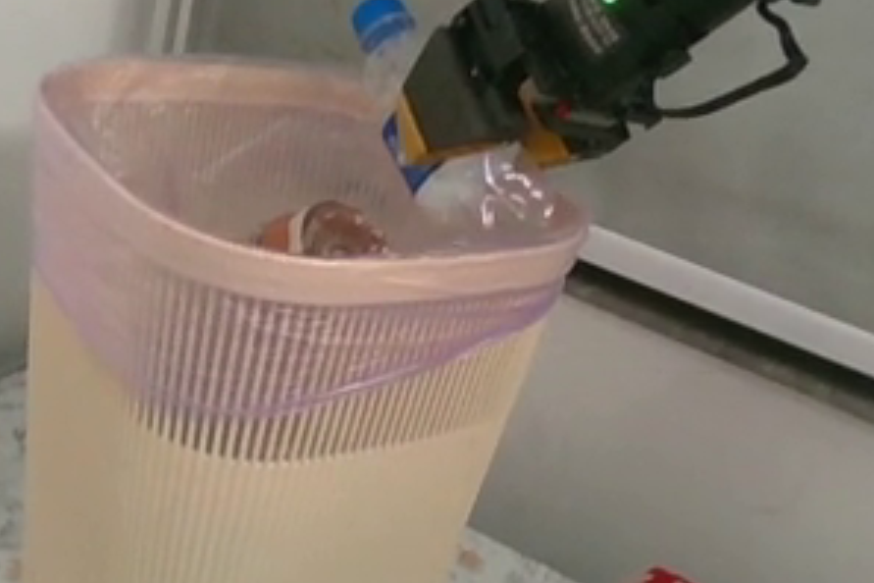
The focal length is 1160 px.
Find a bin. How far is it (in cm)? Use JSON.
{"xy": [242, 493], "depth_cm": 50.7}
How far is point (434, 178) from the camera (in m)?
0.674
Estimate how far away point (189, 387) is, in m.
0.482
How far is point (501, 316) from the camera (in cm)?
53.1
